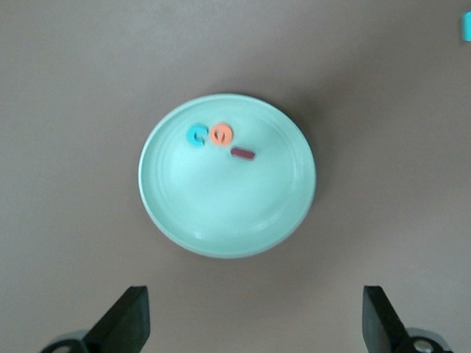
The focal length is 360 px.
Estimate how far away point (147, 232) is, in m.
0.446
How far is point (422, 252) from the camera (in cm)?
49.7
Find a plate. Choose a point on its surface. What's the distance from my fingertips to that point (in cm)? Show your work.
Where the fingertips would meet: pixel (257, 294), depth ≈ 16.4 cm
Plate: pixel (222, 204), depth ≈ 43.6 cm
Forward = object depth − fingertip depth = 43.6 − 16.4 = 27.2 cm
Right of the fingertips ≈ -5.9 cm
Down from the fingertips ≈ -0.5 cm
Distance = √(forward² + right² + down²) = √(27.2² + (-5.9)² + (-0.5)²) = 27.8 cm
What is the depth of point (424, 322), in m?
0.539
